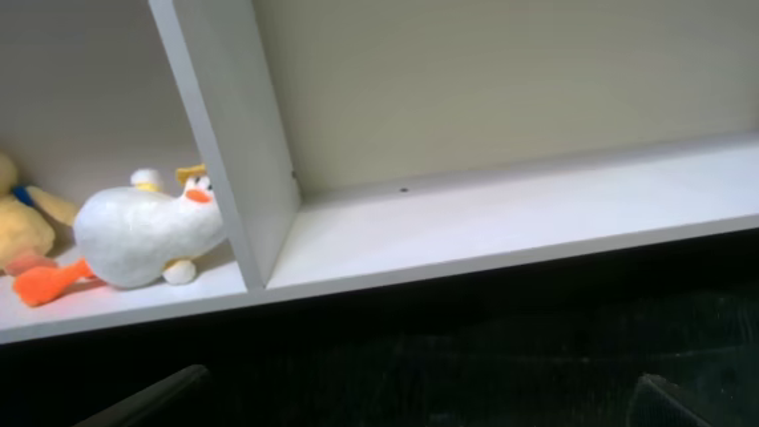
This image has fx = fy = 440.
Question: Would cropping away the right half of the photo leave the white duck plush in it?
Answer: yes

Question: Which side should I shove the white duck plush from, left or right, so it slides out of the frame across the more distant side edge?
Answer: left

